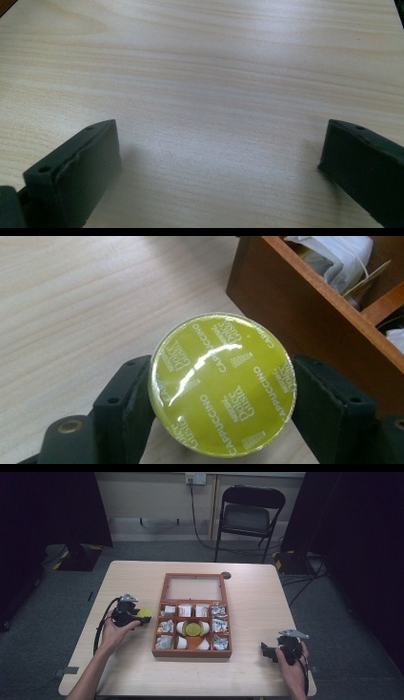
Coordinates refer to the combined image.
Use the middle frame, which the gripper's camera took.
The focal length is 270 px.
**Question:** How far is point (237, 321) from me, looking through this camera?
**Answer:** 9.1 cm

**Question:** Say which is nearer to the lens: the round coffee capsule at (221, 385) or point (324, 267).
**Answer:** the round coffee capsule at (221, 385)

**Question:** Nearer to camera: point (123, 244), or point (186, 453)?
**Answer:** point (186, 453)

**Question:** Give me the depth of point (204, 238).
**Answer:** 18.6 cm

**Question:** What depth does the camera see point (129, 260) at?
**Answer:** 17.0 cm

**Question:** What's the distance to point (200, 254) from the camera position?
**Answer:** 17.9 cm

